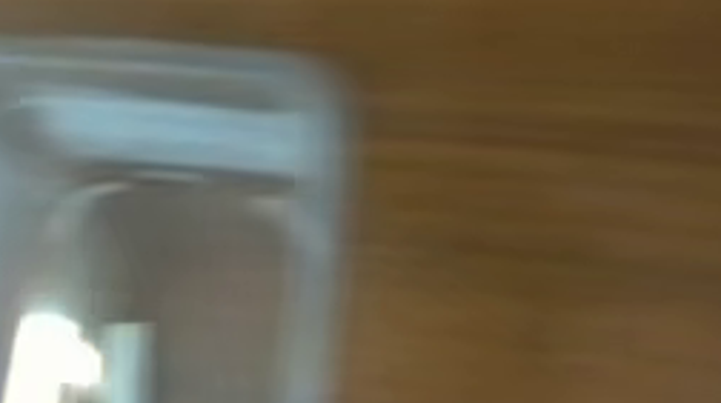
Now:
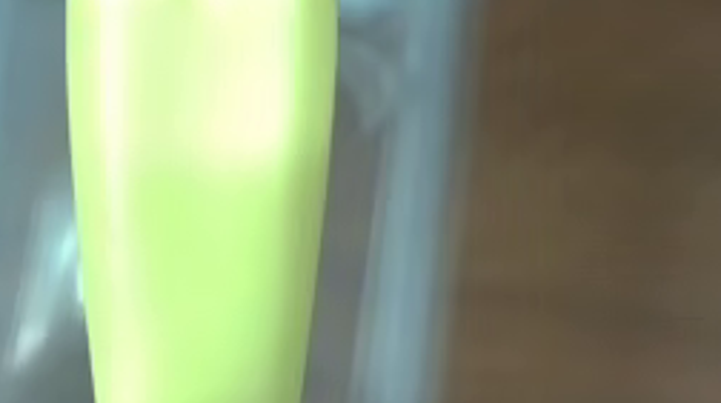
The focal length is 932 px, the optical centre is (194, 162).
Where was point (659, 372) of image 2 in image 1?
out of view
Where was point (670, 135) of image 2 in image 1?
[546, 276]
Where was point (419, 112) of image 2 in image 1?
[335, 257]
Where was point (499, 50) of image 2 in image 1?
[402, 203]
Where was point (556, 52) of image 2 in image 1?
[450, 205]
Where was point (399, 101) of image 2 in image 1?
[319, 247]
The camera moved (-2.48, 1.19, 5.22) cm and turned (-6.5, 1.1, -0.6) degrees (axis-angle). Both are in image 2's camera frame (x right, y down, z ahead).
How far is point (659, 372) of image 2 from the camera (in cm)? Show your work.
In image 1: out of view, so can't triangulate
Depth ≈ 25.8 cm
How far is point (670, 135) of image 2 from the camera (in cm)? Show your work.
In image 1: (546, 276)
Lens distortion: small
Corrected for the turn = (546, 276) rotated by (6.5, -1.1, 0.6) degrees = (522, 173)
Disparity in x = 522 - 670 = -148 px
Pixels from centre = 522 - 194 = 328 px
Depth = (focal length × move right - pixels from centre × move ahead) / disparity = (932 × (-2.48) - 328 × 5.22) / (-148) = (-2311.36 - 1712.16) / (-148) = -4023.52 / (-148) = 27.2 cm
